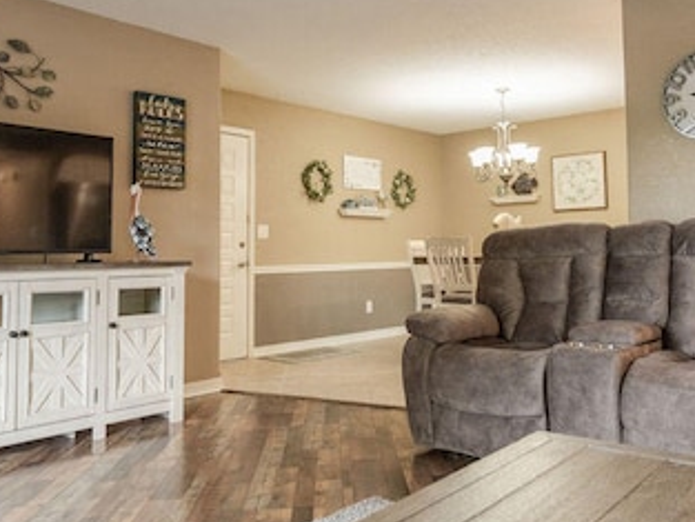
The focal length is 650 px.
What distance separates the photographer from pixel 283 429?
3645 millimetres

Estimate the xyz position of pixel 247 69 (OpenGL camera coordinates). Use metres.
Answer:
(-0.81, 1.58, -5.32)

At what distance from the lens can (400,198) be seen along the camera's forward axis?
7718 mm

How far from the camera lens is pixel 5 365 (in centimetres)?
330

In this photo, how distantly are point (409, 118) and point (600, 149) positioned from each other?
2.17 meters

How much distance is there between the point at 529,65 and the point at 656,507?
177 inches

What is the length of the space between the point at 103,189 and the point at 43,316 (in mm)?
833

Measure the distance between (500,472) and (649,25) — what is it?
2.90 metres

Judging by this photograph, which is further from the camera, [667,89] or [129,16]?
[129,16]

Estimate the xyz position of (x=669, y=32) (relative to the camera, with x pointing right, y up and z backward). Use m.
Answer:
(1.75, 1.24, -3.34)

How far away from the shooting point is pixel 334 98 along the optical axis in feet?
20.8

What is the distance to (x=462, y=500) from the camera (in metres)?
1.37

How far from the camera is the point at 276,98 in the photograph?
20.7 feet

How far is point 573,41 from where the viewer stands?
456 centimetres

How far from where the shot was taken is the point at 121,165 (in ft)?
14.0

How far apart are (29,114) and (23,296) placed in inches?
46.3

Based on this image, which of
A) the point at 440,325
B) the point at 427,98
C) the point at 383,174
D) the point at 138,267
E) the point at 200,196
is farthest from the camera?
the point at 383,174

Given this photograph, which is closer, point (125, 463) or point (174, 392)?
point (125, 463)

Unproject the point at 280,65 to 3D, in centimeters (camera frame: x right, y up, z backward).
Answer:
(-53, 159, -520)

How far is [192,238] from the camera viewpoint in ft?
15.3

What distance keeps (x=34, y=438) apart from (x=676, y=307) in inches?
125

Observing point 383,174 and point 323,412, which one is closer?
point 323,412

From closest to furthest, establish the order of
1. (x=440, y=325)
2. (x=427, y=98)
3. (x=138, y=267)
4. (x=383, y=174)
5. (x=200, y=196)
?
(x=440, y=325) < (x=138, y=267) < (x=200, y=196) < (x=427, y=98) < (x=383, y=174)
